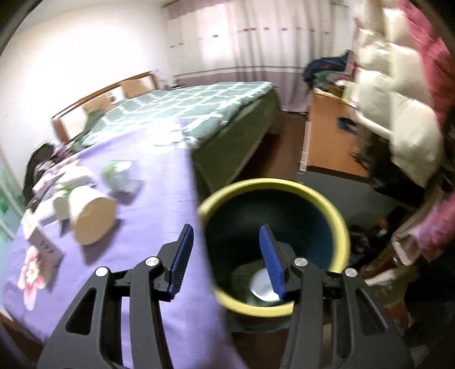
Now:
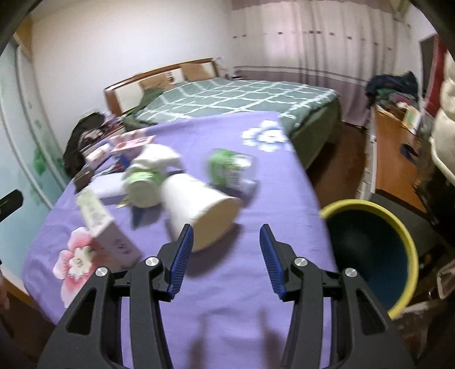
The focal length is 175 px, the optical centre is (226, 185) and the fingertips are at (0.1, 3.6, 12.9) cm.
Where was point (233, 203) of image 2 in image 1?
[109, 201]
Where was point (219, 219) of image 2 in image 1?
[101, 217]
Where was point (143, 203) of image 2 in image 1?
[64, 215]
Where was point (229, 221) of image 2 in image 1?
[111, 217]
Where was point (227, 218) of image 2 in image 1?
[108, 216]
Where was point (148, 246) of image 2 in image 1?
[68, 247]
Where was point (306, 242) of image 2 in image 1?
[166, 226]
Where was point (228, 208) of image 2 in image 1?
[104, 207]
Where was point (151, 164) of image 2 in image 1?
[65, 183]
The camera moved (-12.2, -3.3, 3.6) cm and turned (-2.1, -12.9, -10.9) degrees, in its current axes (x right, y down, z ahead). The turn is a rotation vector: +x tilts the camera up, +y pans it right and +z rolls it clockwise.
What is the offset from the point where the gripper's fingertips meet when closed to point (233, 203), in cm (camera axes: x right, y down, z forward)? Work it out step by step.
Same point in image 1: (109, 201)
Lens distortion: too large to triangulate
Depth ~ 19.2 cm
Right of the camera ~ 0.9 cm
Down from the camera ~ 1.9 cm
From the fingertips = (right, down, depth) - fingertips = (0.9, 1.9, 19.2) - (0.1, 3.6, 12.9) = (0.8, -1.7, 6.3) cm
Between the fingers? no
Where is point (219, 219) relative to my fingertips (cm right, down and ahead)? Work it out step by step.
Same point in image 1: (101, 217)
Lens distortion: too large to triangulate
Depth ~ 18.7 cm
Right of the camera = (x - centre x) * depth / focal length = (219 - 226) * 18.7 / 175 = -0.7 cm
Down from the camera = (y - centre y) * depth / focal length = (219 - 185) * 18.7 / 175 = 3.6 cm
From the fingertips = (right, down, depth) - fingertips = (-0.7, 3.6, 18.7) - (0.1, 3.6, 12.9) = (-0.8, 0.0, 5.8) cm
Between the fingers? no
